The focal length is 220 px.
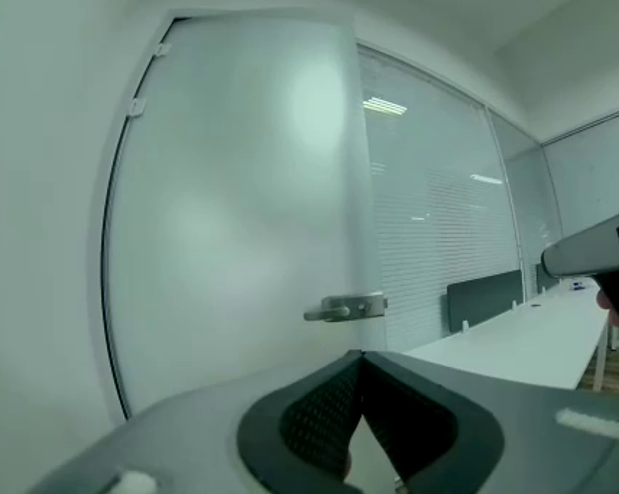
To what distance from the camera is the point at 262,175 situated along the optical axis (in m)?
0.743

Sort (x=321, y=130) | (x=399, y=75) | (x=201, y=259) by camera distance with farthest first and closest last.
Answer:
(x=399, y=75) → (x=321, y=130) → (x=201, y=259)

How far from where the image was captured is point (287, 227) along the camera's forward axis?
741 millimetres

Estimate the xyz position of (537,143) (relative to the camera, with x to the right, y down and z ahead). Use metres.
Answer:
(2.294, -1.122, 1.370)

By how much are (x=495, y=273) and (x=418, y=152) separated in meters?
0.812

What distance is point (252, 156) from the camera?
0.743 metres

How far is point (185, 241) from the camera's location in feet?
2.153

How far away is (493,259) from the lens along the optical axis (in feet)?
3.139

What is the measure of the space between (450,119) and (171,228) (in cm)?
152.4

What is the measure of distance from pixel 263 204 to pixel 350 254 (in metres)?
0.350

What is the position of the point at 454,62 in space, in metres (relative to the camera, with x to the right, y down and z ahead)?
(1.072, -1.505, 1.171)

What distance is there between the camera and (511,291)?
35.07 inches

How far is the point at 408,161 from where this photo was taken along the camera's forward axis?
0.910 meters

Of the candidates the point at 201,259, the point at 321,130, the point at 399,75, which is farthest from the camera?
the point at 399,75

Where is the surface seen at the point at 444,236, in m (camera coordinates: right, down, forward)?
(0.636, -0.054, 0.904)

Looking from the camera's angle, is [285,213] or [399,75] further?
[399,75]

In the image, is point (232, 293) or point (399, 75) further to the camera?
point (399, 75)

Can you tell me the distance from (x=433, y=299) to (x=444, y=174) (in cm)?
65.9

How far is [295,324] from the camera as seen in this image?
0.702m

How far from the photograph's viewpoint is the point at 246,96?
0.764 metres

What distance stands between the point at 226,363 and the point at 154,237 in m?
0.440

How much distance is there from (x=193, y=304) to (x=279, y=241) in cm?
33.1

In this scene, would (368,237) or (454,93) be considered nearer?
(368,237)
